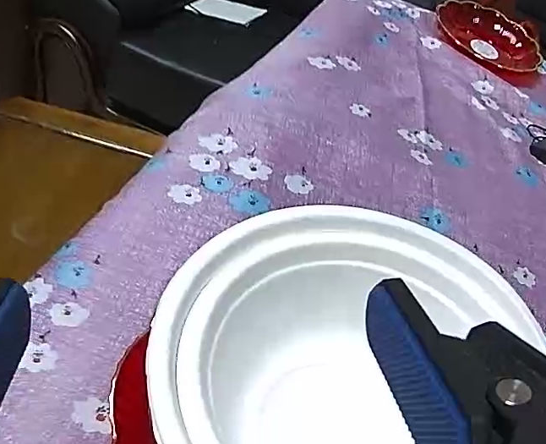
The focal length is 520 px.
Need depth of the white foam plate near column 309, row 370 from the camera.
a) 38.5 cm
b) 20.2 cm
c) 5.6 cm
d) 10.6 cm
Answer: b
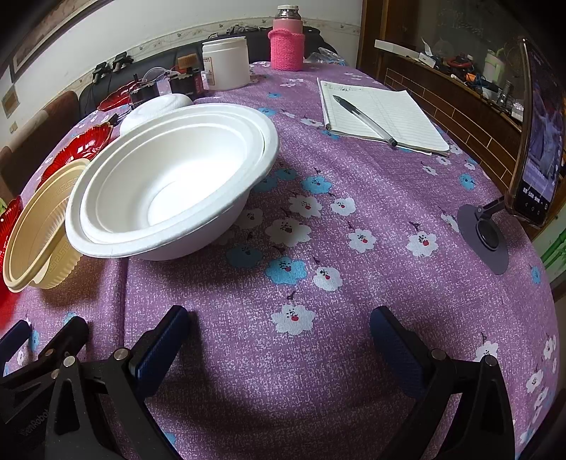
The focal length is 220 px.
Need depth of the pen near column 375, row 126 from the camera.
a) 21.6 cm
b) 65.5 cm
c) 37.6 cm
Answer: a
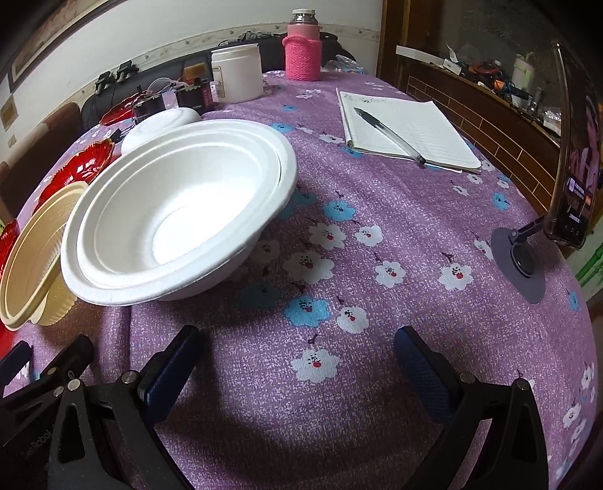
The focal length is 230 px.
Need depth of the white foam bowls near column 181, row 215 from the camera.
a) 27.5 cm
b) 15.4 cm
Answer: b
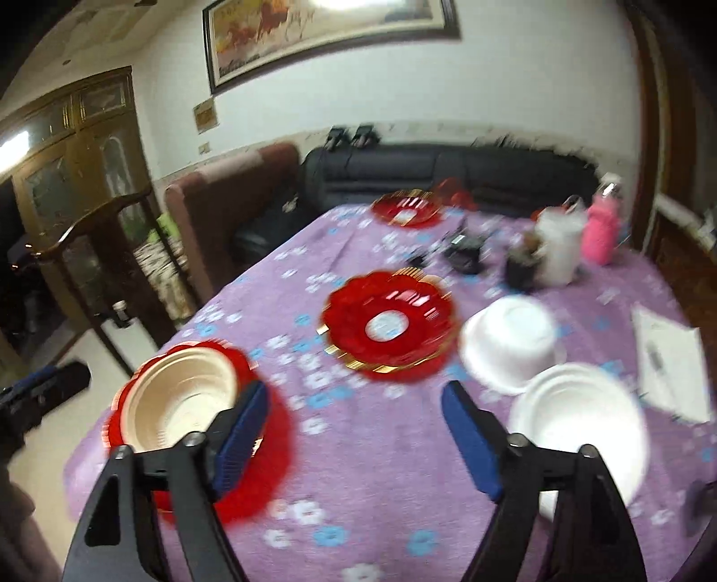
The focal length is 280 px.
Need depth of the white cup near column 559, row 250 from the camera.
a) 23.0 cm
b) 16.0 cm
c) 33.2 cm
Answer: c
